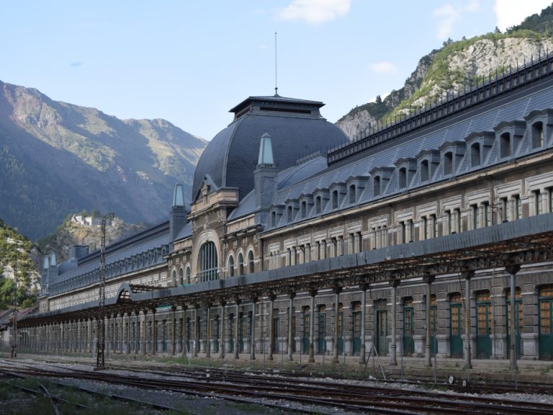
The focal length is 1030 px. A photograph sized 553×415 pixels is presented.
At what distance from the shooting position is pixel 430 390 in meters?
32.0

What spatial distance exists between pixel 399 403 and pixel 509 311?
20670 mm

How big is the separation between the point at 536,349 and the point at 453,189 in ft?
33.0

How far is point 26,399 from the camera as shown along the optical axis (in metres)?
32.2

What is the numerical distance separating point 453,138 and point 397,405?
29.2 m

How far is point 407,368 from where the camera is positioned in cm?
4206

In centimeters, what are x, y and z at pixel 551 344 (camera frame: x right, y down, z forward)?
(1128, 563, 4244)

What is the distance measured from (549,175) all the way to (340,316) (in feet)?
72.4

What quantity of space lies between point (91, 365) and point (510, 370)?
37.3 meters

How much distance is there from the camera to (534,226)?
3084cm

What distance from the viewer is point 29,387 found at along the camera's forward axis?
37375 millimetres

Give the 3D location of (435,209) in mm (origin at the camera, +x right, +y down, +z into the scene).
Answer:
(7952, 90, 51750)

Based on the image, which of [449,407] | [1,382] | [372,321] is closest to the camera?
[449,407]

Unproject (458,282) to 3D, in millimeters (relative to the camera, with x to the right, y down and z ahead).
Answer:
(8578, 3550, 48750)

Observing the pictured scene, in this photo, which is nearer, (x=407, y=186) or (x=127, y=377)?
(x=127, y=377)

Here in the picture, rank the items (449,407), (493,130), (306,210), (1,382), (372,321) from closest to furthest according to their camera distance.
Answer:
(449,407) → (1,382) → (493,130) → (372,321) → (306,210)

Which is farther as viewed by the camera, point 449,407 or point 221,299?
point 221,299

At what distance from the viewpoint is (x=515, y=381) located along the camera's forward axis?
1356 inches

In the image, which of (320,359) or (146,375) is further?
(320,359)

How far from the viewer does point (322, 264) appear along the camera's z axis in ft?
154

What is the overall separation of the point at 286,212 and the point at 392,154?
46.7 ft

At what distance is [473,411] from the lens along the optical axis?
75.5ft

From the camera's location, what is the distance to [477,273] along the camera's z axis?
47.3m
